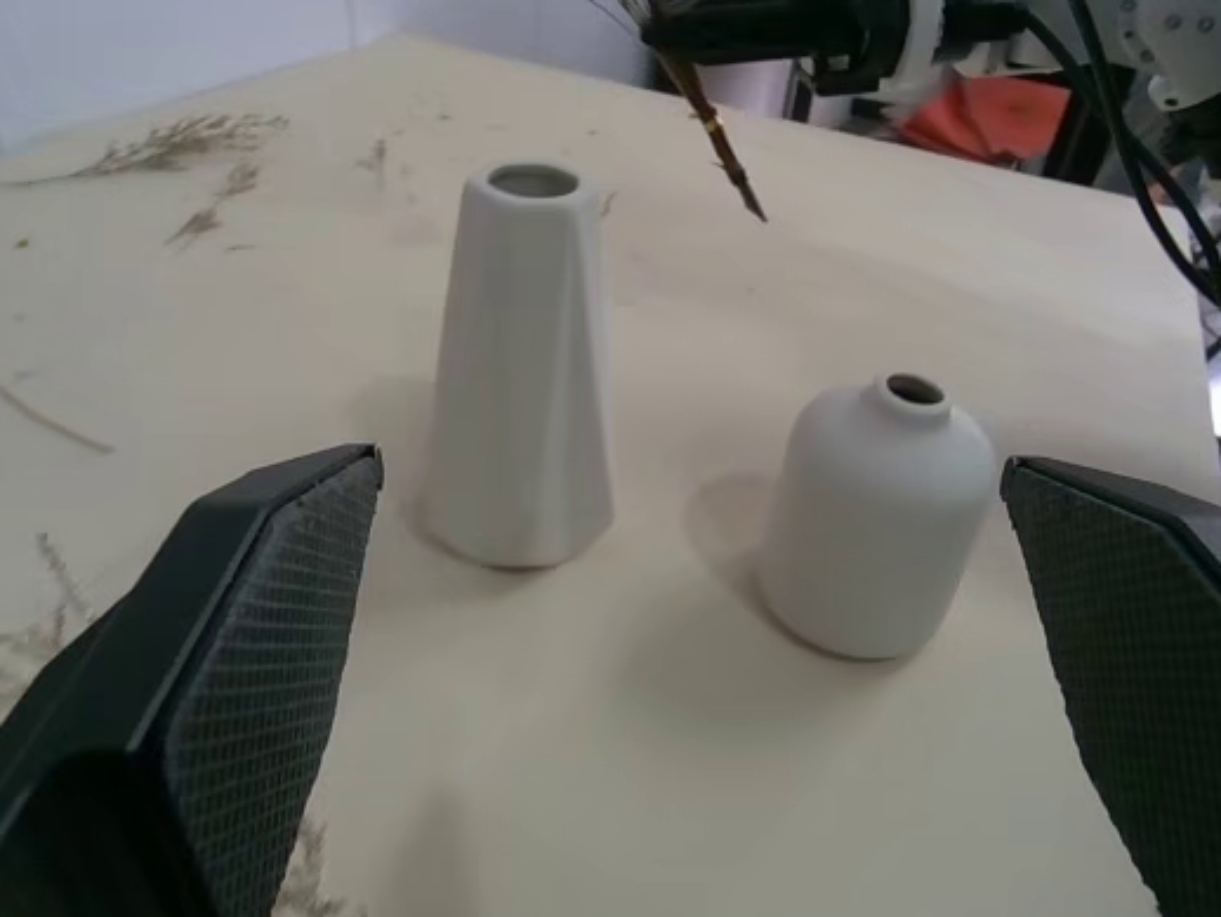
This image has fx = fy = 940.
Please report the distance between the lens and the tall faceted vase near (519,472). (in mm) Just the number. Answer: 330
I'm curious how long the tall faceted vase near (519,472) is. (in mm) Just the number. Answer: 144
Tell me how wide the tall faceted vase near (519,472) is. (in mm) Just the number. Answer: 58
